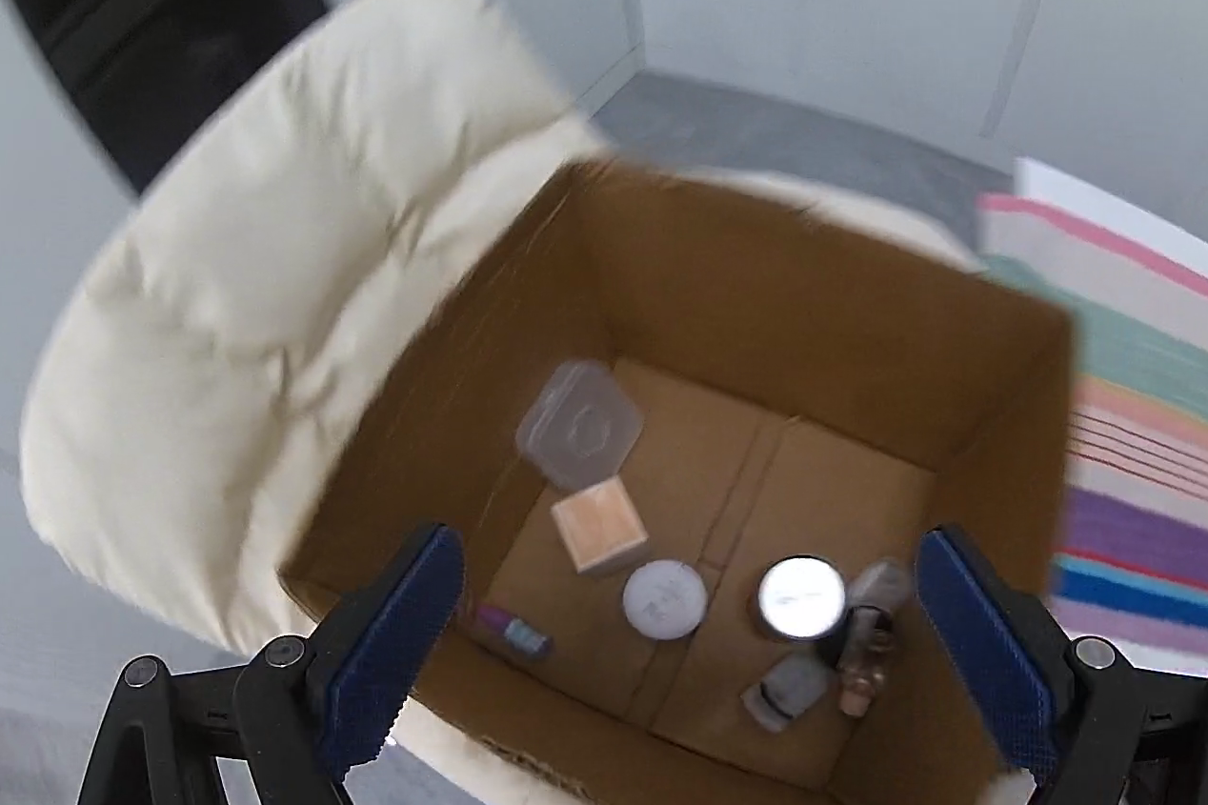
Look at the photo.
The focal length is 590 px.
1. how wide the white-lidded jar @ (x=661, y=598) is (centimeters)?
Approximately 6 cm.
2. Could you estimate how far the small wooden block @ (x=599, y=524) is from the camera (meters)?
Roughly 0.38 m.
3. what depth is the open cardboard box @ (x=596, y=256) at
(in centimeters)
Roughly 39 cm.
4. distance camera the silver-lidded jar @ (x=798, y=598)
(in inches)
The depth is 13 in.
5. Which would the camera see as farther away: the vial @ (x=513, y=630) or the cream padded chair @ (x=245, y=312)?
the vial
